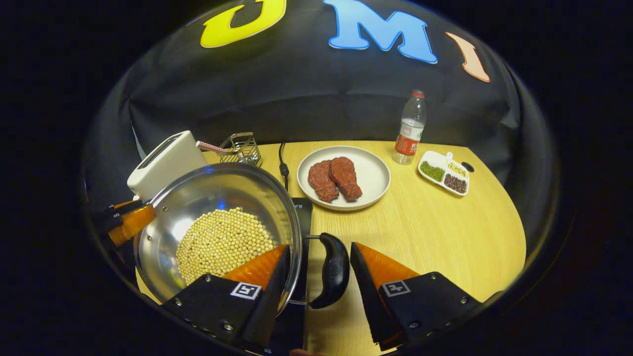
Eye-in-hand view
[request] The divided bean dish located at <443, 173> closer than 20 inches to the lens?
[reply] Yes
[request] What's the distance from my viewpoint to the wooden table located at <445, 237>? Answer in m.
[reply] 0.220 metres
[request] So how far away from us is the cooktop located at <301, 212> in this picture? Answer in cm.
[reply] 22.7 centimetres
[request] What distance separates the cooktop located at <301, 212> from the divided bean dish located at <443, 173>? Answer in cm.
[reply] 39.2 centimetres
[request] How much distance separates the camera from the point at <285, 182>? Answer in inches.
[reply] 13.8 inches
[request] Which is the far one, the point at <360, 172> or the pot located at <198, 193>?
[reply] The point at <360, 172>
